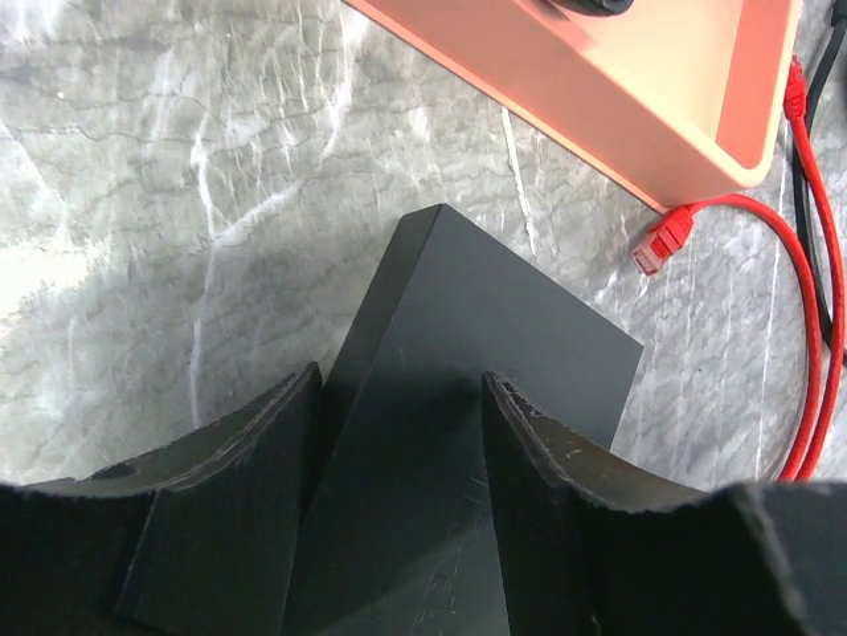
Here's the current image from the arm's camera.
If the orange tray at (645, 129) were nudged toward the picture's centre line, which way would it travel, right or left?
Answer: left
If a pan meant to centre the red plug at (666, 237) went the right way but far too far, which edge of the view would the red plug drift toward, right or left?
Answer: left
If the camera pans steadily, which direction, right or left, makes the red plug drop out of view soonest?
Answer: left
